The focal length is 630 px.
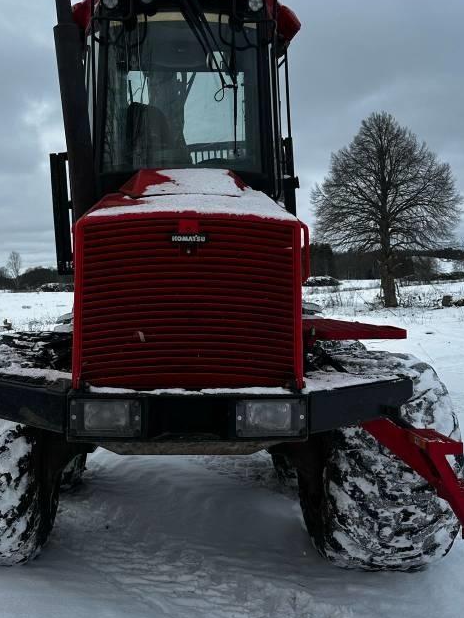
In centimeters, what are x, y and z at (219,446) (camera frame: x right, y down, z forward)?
(-6, 60, 281)

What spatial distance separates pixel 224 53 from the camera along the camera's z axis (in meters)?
3.68

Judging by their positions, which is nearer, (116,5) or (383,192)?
(116,5)

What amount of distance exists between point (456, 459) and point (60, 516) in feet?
8.29

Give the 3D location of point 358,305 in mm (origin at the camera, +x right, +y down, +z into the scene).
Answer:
(5032, -173, 25583)

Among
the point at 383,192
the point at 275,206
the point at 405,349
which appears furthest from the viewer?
the point at 383,192

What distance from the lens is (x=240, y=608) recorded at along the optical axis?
123 inches

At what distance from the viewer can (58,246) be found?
411 centimetres

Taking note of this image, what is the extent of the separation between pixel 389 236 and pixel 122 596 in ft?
79.9

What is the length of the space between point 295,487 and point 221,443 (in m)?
2.35

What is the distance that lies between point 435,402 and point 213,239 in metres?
1.46

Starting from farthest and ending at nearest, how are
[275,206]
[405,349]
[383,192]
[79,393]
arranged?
[383,192] > [405,349] > [275,206] > [79,393]

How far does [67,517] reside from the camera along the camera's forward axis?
4.16 meters

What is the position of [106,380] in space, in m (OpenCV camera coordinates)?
(-0.54, 0.31, 2.71)

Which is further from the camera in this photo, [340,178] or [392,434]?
[340,178]

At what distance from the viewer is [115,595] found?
3168mm

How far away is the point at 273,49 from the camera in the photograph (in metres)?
3.80

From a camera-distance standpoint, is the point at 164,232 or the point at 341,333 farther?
the point at 341,333

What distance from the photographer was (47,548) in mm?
3662

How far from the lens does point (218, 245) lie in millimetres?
2730

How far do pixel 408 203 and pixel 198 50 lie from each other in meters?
23.8

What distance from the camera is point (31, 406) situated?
2655 millimetres

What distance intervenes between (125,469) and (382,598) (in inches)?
100
